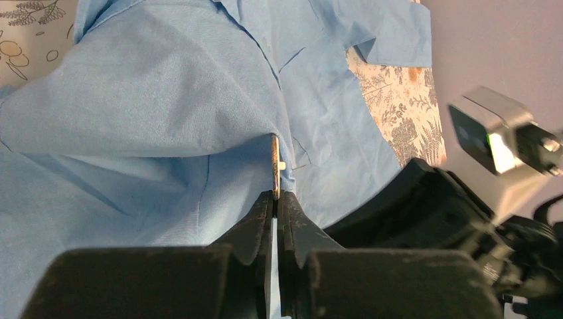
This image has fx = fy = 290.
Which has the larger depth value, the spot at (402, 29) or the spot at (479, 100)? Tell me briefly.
Probably the spot at (402, 29).

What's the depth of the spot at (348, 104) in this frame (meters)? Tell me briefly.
Close to 0.438 meters.

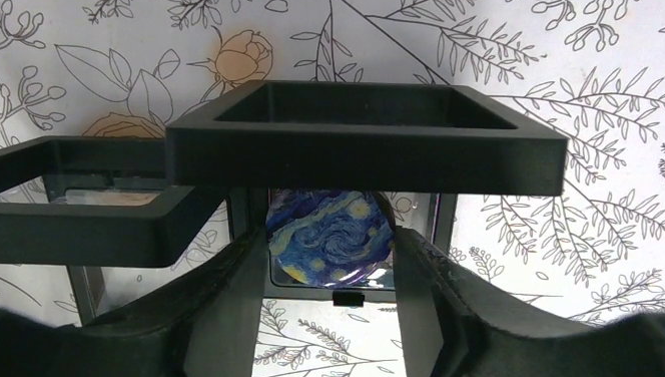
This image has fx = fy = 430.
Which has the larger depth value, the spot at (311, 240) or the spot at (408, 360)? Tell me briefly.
Probably the spot at (311, 240).

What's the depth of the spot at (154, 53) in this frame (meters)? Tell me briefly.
Close to 0.137 meters.

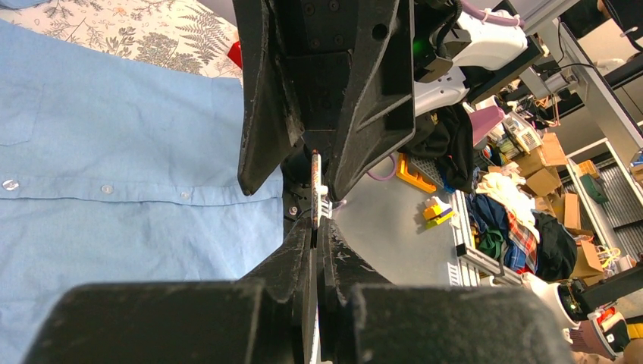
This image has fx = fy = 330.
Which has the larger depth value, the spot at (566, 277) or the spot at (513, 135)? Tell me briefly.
Probably the spot at (513, 135).

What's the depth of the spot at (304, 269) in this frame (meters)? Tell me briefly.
Close to 0.086 meters.

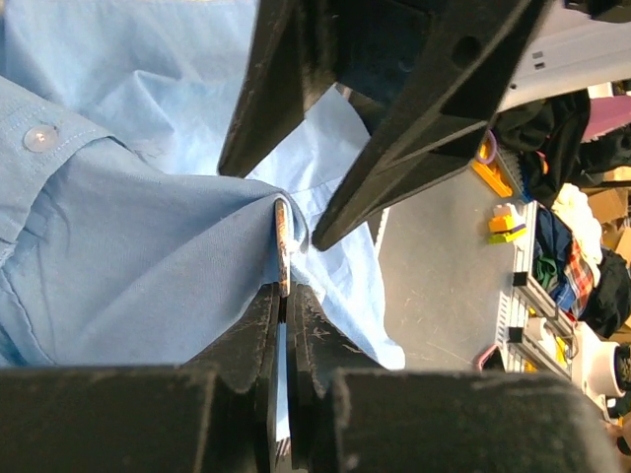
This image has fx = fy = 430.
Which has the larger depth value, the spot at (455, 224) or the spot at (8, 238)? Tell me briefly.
Probably the spot at (455, 224).

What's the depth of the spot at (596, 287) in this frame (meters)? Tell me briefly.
Close to 1.281 meters.

